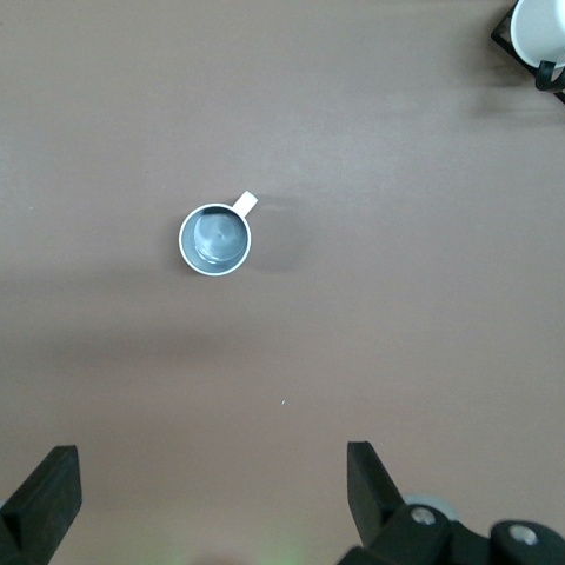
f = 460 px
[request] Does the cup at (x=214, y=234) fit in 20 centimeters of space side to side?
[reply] yep
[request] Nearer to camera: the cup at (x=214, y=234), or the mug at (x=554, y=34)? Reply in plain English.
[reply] The mug is closer to the camera.
